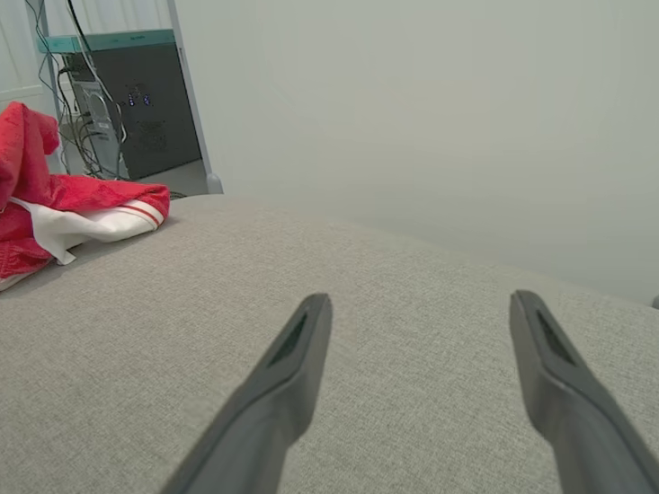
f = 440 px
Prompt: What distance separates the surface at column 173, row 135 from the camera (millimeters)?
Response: 1694 millimeters

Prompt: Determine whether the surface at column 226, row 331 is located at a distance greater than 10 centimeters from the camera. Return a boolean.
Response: True

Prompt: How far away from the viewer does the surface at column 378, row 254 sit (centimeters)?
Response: 40.7 centimeters

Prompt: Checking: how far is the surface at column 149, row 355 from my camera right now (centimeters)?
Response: 30.4 centimeters

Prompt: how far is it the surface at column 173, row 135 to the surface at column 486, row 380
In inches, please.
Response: 65.0 inches

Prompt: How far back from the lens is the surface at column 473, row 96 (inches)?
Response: 22.1 inches

